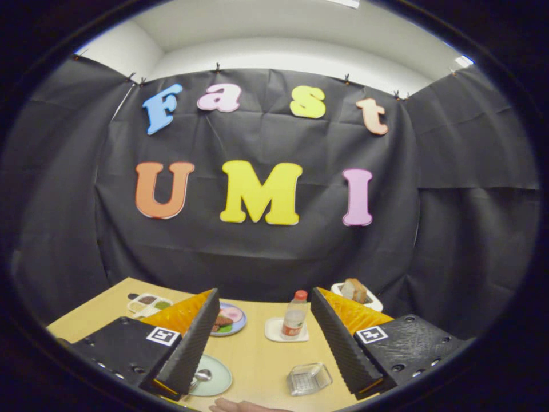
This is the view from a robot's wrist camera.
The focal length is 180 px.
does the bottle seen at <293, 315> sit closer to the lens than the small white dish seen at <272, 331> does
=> yes
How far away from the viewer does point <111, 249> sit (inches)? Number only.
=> 26.8
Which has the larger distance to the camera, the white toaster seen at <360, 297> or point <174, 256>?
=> point <174, 256>
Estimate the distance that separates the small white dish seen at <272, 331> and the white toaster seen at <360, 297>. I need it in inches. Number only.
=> 12.2
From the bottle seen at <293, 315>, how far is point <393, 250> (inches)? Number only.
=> 26.4
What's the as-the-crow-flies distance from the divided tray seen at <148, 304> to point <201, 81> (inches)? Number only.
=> 50.9
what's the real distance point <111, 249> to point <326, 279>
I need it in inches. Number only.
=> 45.9
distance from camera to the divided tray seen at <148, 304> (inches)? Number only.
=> 18.9
